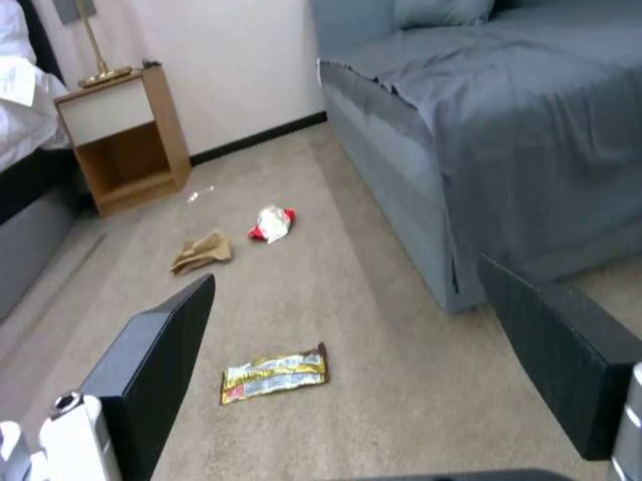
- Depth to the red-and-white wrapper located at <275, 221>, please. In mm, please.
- Estimated at 1032 millimeters.
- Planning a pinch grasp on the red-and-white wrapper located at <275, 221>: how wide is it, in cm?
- My estimate is 9.9 centimeters.
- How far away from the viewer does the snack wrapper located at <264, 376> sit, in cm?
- That's 60.2 centimeters.
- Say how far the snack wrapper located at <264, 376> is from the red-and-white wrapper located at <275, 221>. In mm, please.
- About 489 millimeters.
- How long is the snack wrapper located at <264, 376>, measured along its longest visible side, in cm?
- Estimated 19.8 centimeters.
